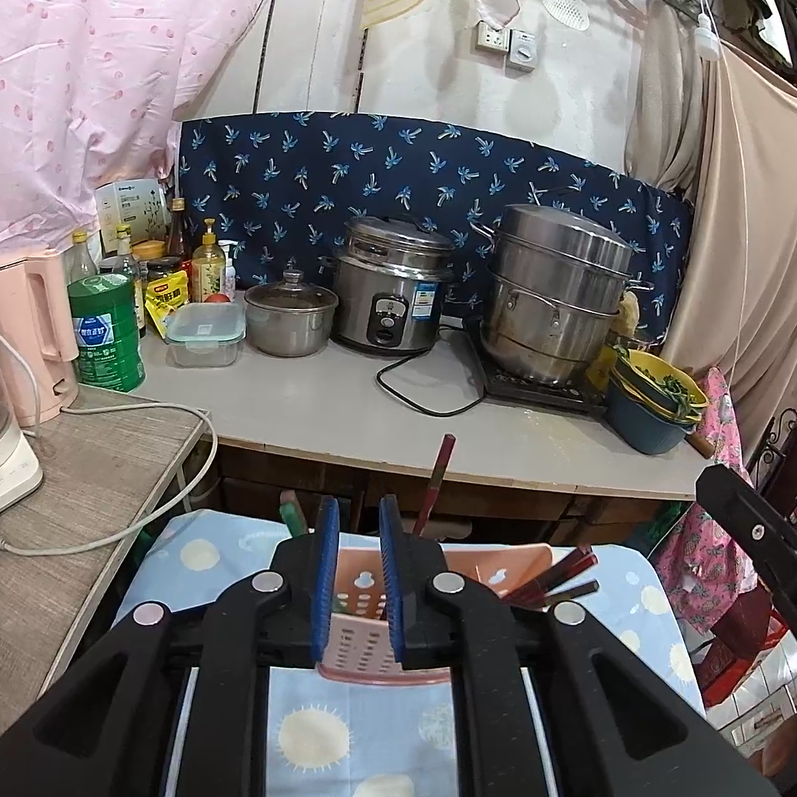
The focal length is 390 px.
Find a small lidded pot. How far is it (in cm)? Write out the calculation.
Position in the image: (291, 318)
Edges: (253, 287), (325, 347)
Size in the image = sqrt((325 - 253)**2 + (347 - 287)**2) = 94 px
Real size ~ 19.0 cm
Depth = focal length * real size / size in the image = 390 * 19.0 / 94 = 78.8 cm
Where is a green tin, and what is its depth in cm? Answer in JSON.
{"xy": [105, 331], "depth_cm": 51.0}
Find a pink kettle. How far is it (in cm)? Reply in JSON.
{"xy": [32, 328], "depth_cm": 38.4}
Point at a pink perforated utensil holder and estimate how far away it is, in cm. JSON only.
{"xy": [358, 635], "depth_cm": 24.8}
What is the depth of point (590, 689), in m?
0.043
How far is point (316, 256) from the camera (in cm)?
100.3
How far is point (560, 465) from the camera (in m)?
0.579
